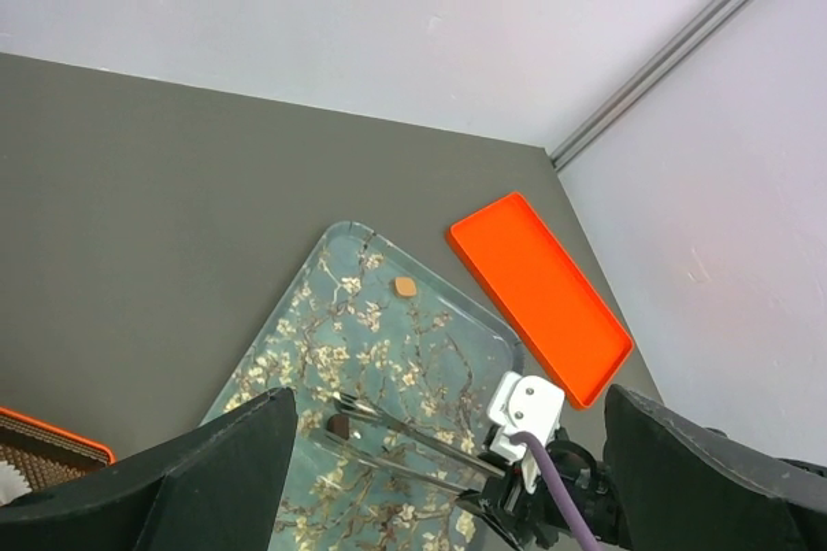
What distance is the blossom-patterned tray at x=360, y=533 from the robot's fingertips?
A) 21.7 centimeters B) 75.9 centimeters C) 40.6 centimeters D) 141.9 centimeters
C) 40.6 centimeters
